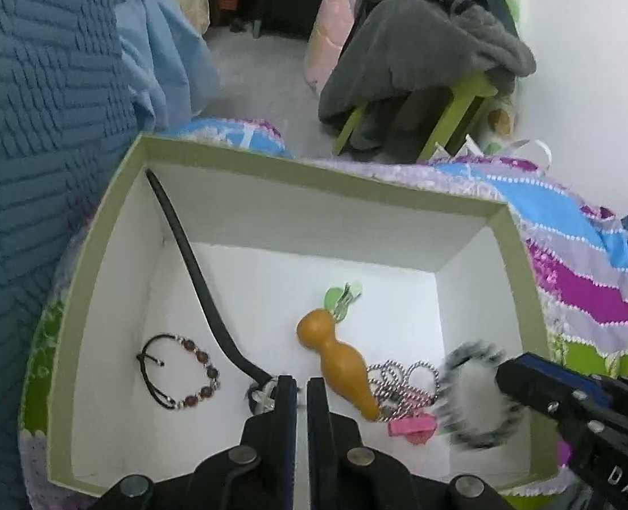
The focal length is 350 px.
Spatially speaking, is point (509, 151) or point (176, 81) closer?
point (176, 81)

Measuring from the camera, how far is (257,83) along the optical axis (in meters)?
1.124

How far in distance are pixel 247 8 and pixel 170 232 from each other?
1.464 metres

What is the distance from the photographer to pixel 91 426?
12.3 cm

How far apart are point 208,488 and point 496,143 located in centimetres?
97.5

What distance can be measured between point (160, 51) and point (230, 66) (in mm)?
934

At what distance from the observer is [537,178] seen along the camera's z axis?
429 mm

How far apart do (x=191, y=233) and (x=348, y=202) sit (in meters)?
0.120

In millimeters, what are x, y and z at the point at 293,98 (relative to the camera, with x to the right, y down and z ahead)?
(-66, -538, 1118)

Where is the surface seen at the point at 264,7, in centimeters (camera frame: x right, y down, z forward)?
(-19.1, -105.3, 120.0)

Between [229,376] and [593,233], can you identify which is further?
[593,233]

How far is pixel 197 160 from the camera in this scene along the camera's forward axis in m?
0.191

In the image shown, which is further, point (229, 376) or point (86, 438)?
point (229, 376)

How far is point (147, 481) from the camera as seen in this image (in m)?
0.060

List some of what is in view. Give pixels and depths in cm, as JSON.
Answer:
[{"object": "box", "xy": [307, 180], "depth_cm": 20.2}]

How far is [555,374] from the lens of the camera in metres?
0.130

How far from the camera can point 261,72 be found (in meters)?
1.172

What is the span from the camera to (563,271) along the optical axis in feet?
1.264
